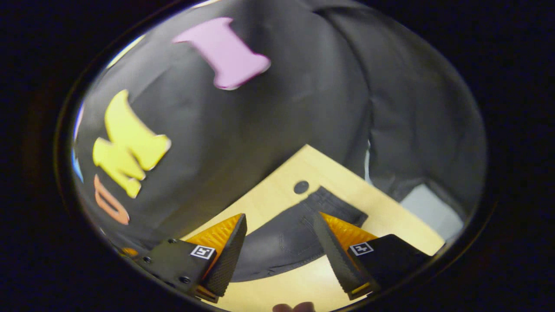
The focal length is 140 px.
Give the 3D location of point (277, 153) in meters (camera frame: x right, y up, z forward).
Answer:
(-0.004, 0.026, 0.515)

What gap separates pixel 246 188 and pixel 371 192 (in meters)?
0.44

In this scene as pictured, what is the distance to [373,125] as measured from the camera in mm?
636

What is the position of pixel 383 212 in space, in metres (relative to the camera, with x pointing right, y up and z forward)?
(0.251, -0.146, 0.239)

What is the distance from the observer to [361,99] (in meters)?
0.51

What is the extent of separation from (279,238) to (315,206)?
0.14m

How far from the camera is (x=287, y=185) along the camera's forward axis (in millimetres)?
463

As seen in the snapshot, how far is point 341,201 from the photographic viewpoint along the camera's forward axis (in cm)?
32.4

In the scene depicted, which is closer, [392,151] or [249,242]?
[249,242]

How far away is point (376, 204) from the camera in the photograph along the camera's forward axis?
26.4 centimetres

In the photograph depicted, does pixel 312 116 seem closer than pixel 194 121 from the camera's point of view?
No

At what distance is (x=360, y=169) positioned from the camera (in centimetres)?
88.6

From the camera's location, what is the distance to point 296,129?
1.643ft

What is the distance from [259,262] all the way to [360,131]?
2.481 ft

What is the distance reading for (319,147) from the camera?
57.5 centimetres

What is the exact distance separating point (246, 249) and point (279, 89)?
1.805ft

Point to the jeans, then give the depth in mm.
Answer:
(286, 238), 310 mm

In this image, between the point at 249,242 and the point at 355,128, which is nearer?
the point at 249,242
